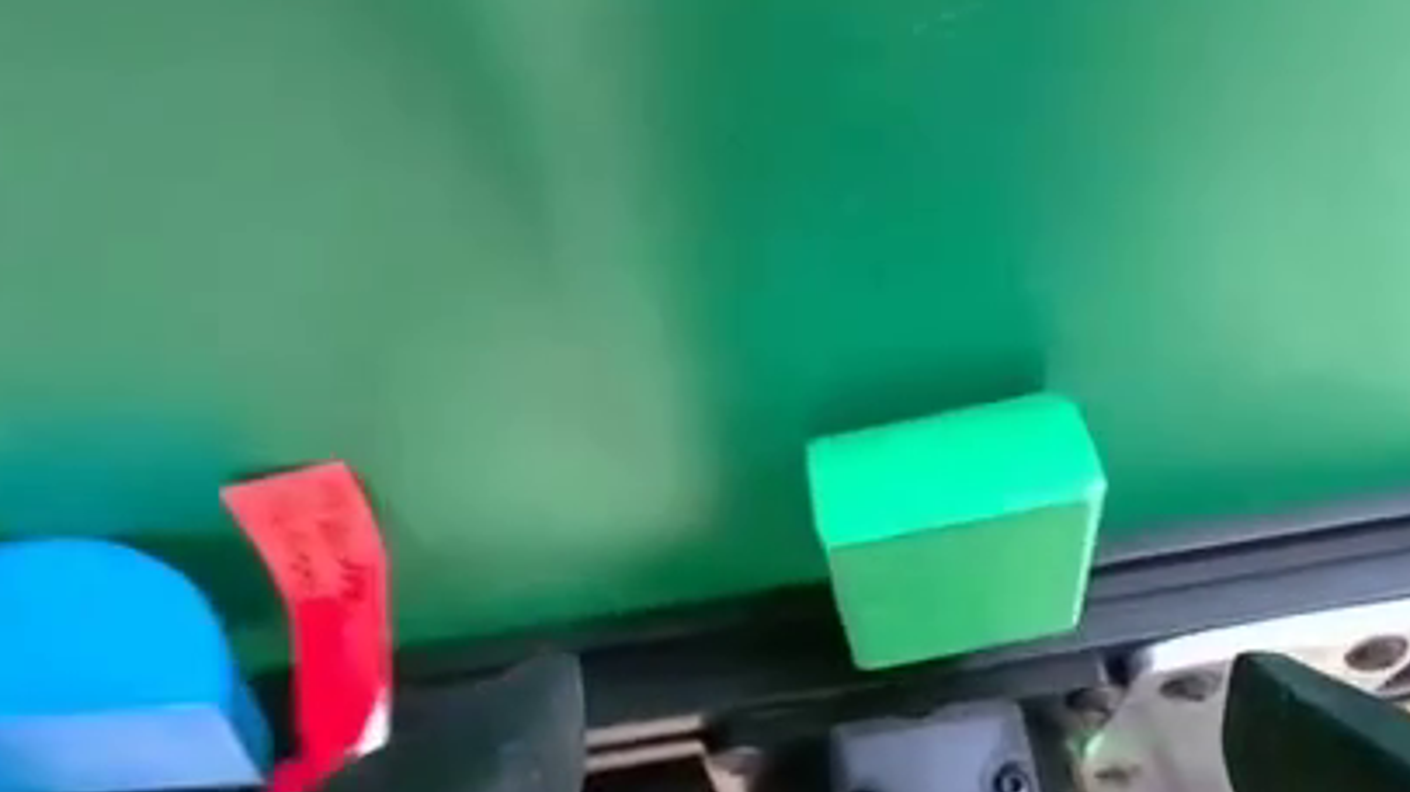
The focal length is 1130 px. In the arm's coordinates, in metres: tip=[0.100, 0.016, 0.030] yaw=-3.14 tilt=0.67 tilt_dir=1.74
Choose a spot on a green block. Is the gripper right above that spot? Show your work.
Green block: pixel (956, 526)
Going straight down, the gripper lands at: (865, 338)
Gap right in the image ≈ 0.009 m
Gap up in the image ≈ -0.015 m
Image right, in the arm's axes = (cos(yaw), sin(yaw)) = (cos(-3.14), sin(-3.14)) = (-1.000, -0.002)
Image up, in the arm's axes = (-sin(yaw), cos(yaw)) = (0.002, -1.000)
Move = gap right × image right + gap up × image up = 0.009 × (-1.000, -0.002) + (-0.015) × (0.002, -1.000) = (-0.009, 0.015) m
New position = tip + move = (0.100, 0.016) + (-0.009, 0.015) = (0.091, 0.031) m
Length of the move = √((-0.009)² + 0.015²) = 0.017 m
Lined up (within 0.02 m)? 0.017 < 0.02, so yes
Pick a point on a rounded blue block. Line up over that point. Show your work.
Rounded blue block: pixel (39, 668)
Going straight down, the gripper lands at: (865, 338)
Gap right in the image ≈ -0.100 m
Gap up in the image ≈ -0.017 m
Image right, in the arm's axes = (cos(yaw), sin(yaw)) = (cos(-3.14), sin(-3.14)) = (-1.000, -0.002)
Image up, in the arm's axes = (-sin(yaw), cos(yaw)) = (0.002, -1.000)
Move = gap right × image right + gap up × image up = -0.100 × (-1.000, -0.002) + (-0.017) × (0.002, -1.000) = (0.100, 0.017) m
New position = tip + move = (0.100, 0.016) + (0.100, 0.017) = (0.200, 0.033) m
Length of the move = √(0.100² + 0.017²) = 0.101 m
Lined up before moving (within 0.02 m)? 0.101 ≥ 0.02, so no
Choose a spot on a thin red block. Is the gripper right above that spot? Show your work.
Thin red block: pixel (314, 592)
Going straight down, the gripper lands at: (865, 338)
Gap right in the image ≈ -0.073 m
Gap up in the image ≈ -0.025 m
Image right, in the arm's axes = (cos(yaw), sin(yaw)) = (cos(-3.14), sin(-3.14)) = (-1.000, -0.002)
Image up, in the arm's axes = (-sin(yaw), cos(yaw)) = (0.002, -1.000)
Move = gap right × image right + gap up × image up = -0.073 × (-1.000, -0.002) + (-0.025) × (0.002, -1.000) = (0.073, 0.025) m
New position = tip + move = (0.100, 0.016) + (0.073, 0.025) = (0.173, 0.041) m
Length of the move = √(0.073² + 0.025²) = 0.077 m
Lined up (within 0.02 m)? 0.077 ≥ 0.02, so no
